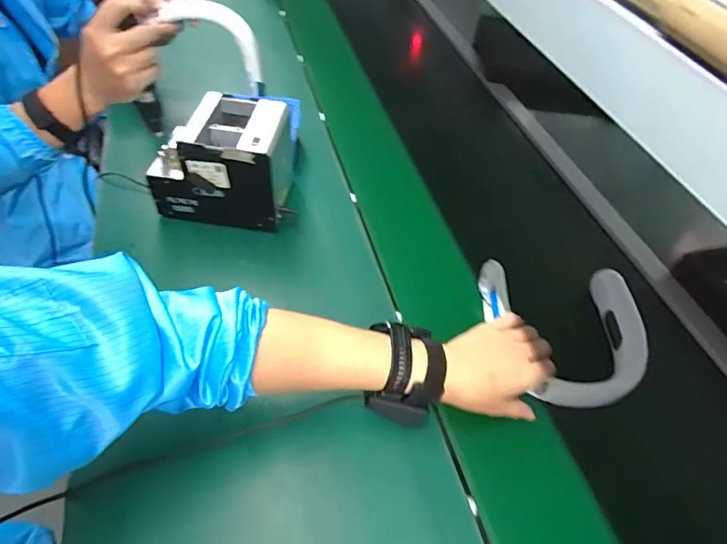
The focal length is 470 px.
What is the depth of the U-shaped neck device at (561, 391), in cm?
62.7
